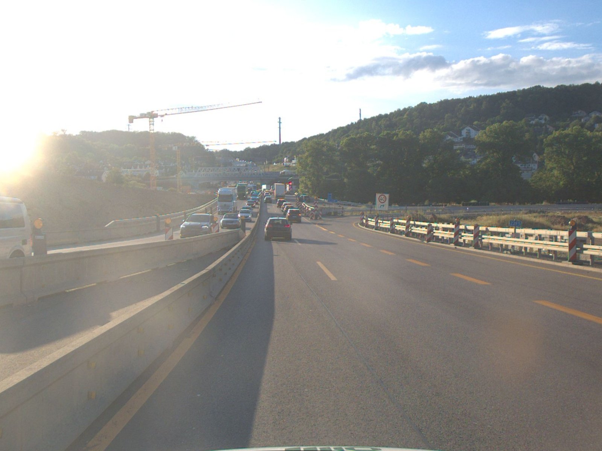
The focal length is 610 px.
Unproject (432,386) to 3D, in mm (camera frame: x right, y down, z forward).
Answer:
(1242, 1453, 5763)

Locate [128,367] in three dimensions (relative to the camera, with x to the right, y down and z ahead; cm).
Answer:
(-160, 125, 564)

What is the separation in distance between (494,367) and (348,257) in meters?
17.8

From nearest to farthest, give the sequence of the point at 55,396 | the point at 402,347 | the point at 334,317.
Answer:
the point at 55,396
the point at 402,347
the point at 334,317

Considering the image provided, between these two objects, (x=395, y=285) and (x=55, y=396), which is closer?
(x=55, y=396)

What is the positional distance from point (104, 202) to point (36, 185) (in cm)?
1637

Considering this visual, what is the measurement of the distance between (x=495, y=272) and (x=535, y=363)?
1191 centimetres

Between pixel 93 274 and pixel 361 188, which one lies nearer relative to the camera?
pixel 93 274

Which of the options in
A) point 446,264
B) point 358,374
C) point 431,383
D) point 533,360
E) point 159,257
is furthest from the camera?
point 446,264

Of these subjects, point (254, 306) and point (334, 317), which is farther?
point (254, 306)

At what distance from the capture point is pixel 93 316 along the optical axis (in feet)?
31.9

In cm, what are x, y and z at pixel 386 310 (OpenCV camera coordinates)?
(148, 141, 1059)

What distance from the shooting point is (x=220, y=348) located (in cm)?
743

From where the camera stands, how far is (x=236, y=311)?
10.4m

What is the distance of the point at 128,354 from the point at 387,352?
3.09 m

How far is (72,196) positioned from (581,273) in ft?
153

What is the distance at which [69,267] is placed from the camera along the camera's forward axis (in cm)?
1282

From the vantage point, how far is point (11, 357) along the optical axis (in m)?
6.84

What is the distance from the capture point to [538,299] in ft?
39.4

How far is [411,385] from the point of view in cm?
571

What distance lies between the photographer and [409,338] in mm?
8051

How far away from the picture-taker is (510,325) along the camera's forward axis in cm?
906

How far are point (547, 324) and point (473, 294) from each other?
3853 mm
